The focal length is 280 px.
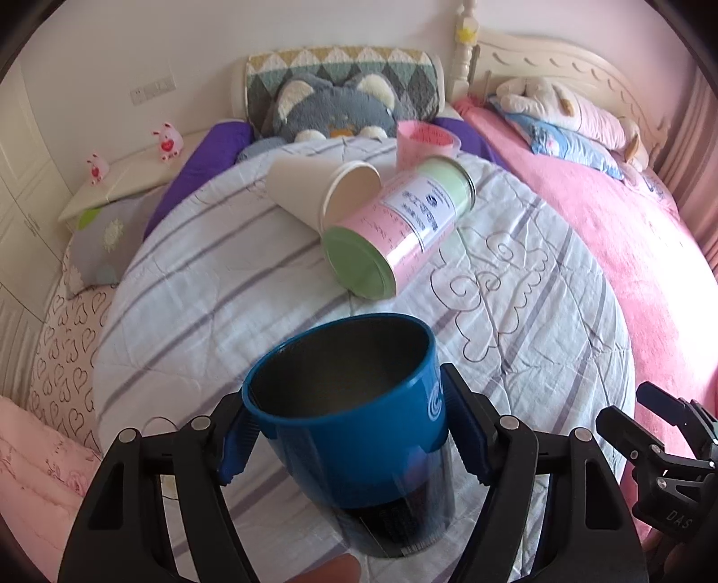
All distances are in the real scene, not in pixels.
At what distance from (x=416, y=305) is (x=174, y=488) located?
0.23 meters

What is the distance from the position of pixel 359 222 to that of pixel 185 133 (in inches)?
51.90

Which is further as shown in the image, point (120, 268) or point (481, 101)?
point (481, 101)

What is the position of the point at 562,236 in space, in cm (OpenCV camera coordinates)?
(25.3, -7.1, 25.7)

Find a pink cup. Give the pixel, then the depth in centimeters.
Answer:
(424, 144), 22.6 centimeters

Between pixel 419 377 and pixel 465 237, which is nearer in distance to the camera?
pixel 419 377

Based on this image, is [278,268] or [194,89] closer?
[278,268]

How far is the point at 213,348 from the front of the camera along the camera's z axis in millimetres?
184

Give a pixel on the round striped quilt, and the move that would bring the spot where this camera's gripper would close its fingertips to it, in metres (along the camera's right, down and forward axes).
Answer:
[225, 287], offset (-0.106, -0.041, 0.084)

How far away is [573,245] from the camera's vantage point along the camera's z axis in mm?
251

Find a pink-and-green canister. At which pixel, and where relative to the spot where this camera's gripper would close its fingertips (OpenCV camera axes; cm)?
[400, 224], offset (3.0, -8.0, 4.0)

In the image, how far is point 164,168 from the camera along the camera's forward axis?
81.1cm

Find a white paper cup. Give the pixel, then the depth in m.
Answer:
(323, 189), 0.191 m

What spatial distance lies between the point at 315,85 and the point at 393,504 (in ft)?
3.05

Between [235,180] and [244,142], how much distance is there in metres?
0.58

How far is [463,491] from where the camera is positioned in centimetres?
13.3

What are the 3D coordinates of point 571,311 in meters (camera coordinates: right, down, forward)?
(0.208, 0.015, 0.202)

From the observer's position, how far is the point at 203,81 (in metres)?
0.77

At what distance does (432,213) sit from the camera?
0.18 metres

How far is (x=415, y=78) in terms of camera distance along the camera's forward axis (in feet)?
2.36

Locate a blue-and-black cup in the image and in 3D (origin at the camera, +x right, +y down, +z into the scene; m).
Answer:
[359, 426], at (0.002, 0.031, 0.061)

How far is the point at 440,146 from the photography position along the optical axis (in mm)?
225
